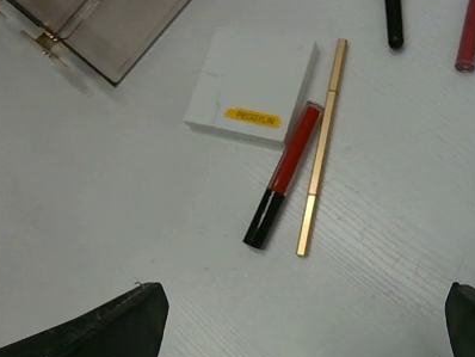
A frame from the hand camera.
1. Which of the red pencil seen at (462, 65) or the tan pencil seen at (302, 250) sits with a smaller gap to the image's upper border?
The red pencil
2. Someone who gets it right says the red pencil seen at (462, 65) is on which side of the gripper in the camera view, left or right?
Right
